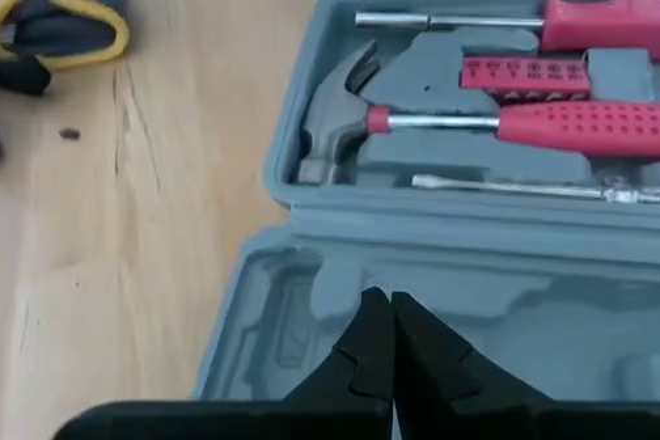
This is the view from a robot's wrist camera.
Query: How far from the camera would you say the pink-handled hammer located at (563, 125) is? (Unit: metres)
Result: Somewhere near 0.161 m.
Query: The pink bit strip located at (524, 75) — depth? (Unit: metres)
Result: Around 0.175 m.
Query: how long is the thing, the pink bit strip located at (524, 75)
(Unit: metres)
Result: I'd guess 0.052 m.
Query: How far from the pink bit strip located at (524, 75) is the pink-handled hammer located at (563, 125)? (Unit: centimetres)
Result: The distance is about 3.0 cm.
